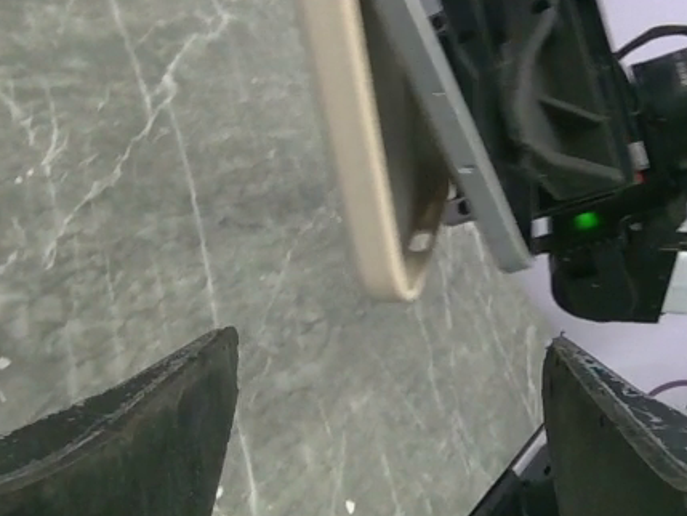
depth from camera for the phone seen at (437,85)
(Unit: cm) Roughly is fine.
About 14 cm.

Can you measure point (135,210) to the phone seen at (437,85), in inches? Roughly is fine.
About 15 in.

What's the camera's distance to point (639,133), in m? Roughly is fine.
About 0.29 m.

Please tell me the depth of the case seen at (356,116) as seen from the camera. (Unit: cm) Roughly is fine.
About 14 cm.

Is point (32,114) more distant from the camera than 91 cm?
Nope.

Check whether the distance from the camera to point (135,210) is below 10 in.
Nope.

